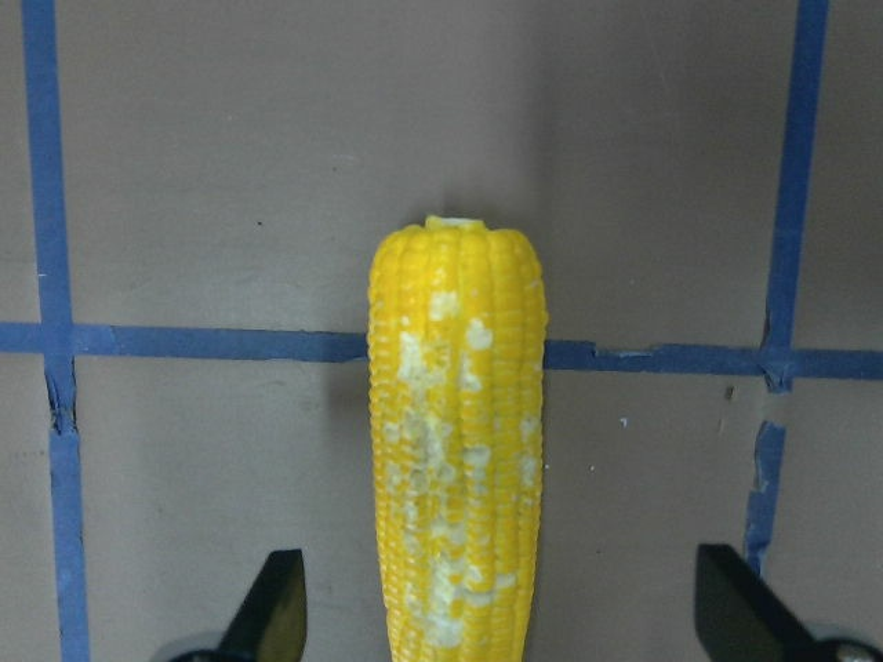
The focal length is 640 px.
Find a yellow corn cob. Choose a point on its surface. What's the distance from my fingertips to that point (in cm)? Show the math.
Where the fingertips would meet: pixel (494, 562), depth ≈ 16.0 cm
Yellow corn cob: pixel (455, 293), depth ≈ 16.1 cm
Forward = object depth - fingertip depth = 16.1 - 16.0 = 0.1 cm
Right of the fingertips ≈ -1.0 cm
Down from the fingertips ≈ -6.8 cm
Straight-line distance = √(forward² + right² + down²) = √(0.1² + (-1.0)² + (-6.8)²) = 6.9 cm
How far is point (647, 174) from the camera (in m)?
0.205
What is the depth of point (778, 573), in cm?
22.9
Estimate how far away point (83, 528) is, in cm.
21.7
